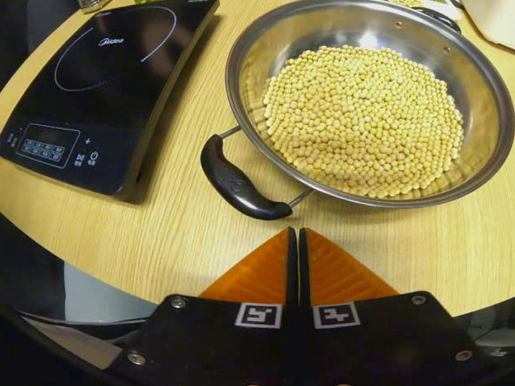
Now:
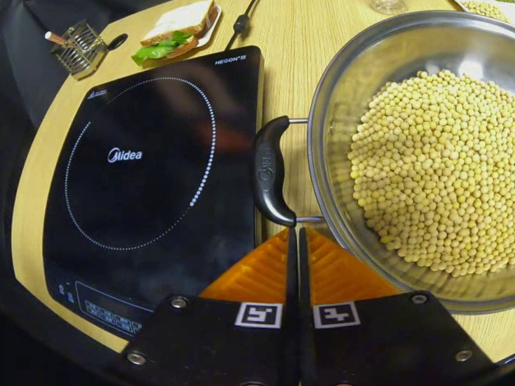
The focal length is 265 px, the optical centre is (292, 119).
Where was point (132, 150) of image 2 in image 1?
[117, 38]
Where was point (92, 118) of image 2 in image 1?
[95, 26]
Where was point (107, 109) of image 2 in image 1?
[108, 21]
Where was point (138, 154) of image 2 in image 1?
[121, 40]
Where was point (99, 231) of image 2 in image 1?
[74, 81]
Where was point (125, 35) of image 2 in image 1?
out of view
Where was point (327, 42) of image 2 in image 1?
[270, 6]
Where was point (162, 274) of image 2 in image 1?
[103, 98]
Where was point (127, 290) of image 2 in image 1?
[73, 113]
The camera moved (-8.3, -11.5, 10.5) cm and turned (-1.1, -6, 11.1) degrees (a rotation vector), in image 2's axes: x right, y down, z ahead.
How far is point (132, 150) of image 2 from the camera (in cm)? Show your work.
Same point in image 1: (117, 38)
Lens distortion: too large to triangulate
Depth by eye ~ 20.5 cm
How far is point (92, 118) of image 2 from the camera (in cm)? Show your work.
Same point in image 1: (95, 26)
Lens distortion: too large to triangulate
Depth by eye ~ 24.2 cm
